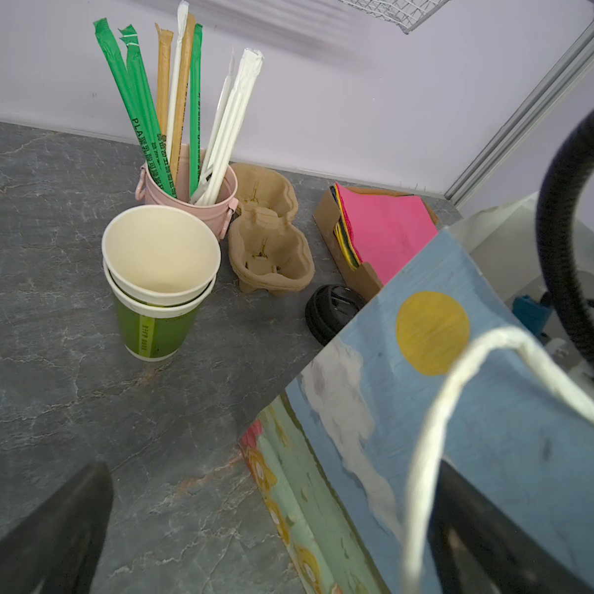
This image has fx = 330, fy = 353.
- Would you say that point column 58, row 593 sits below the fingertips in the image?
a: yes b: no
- a
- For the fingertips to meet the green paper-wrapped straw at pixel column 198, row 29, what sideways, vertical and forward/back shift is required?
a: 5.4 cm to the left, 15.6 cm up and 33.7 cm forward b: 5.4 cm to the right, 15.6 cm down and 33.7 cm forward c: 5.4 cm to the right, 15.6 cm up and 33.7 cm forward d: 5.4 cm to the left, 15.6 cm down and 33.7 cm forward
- a
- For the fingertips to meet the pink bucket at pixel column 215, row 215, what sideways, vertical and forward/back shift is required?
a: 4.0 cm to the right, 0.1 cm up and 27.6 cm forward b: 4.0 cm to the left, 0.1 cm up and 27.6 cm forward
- b
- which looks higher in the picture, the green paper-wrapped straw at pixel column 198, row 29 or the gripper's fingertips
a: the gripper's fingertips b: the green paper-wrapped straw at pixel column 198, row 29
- b
